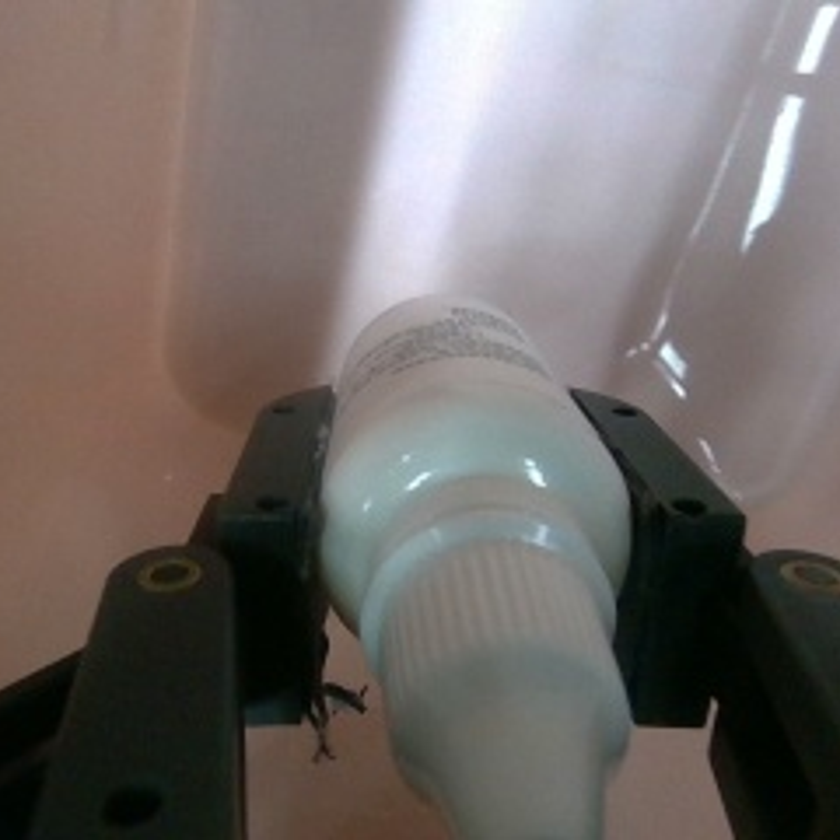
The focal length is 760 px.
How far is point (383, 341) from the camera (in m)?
0.102
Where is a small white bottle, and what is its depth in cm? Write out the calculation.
Position in the image: (477, 498)
Opposite edges: (323, 568), (624, 568)
Span in pixels = 624 - 323 = 301 px
Real span ~ 3.1 cm
Distance from the camera = focal length * real span / span in pixels = 760 * 3.1 / 301 = 7.8 cm
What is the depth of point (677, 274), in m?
0.150
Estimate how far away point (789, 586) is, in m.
0.069
